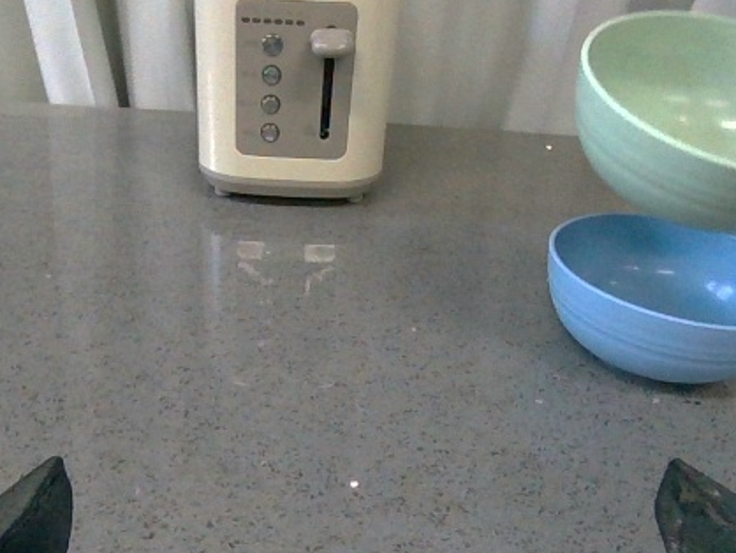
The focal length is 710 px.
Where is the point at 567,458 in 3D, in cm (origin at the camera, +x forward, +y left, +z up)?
(33.1, -9.2, -8.5)

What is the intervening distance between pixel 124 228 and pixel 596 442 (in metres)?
0.356

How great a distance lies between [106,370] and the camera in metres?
0.356

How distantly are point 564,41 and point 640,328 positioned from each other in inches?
19.26

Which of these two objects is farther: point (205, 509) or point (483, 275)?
point (483, 275)

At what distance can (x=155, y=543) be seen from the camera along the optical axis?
10.21 inches

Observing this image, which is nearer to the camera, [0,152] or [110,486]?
[110,486]

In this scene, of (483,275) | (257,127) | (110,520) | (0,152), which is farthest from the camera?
(0,152)

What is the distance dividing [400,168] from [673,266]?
290mm

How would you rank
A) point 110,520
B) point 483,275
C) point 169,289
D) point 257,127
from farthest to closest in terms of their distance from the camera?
1. point 257,127
2. point 483,275
3. point 169,289
4. point 110,520

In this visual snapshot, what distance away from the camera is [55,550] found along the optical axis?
8.7 cm

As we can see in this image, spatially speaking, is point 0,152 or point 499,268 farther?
point 0,152

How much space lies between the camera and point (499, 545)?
27.9cm

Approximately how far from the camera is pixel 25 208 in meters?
0.532

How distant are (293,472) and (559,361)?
0.176m

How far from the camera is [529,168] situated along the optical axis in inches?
28.23

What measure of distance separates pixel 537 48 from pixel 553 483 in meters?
0.568

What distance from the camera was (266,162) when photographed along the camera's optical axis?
55.5 cm

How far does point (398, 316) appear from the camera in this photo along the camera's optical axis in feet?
1.421

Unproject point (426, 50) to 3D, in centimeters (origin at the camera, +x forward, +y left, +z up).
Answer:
(76.2, -5.9, 23.4)

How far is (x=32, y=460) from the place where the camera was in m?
0.290

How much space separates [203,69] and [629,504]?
0.414 metres

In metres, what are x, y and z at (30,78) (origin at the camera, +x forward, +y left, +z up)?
(0.785, 0.385, 0.227)
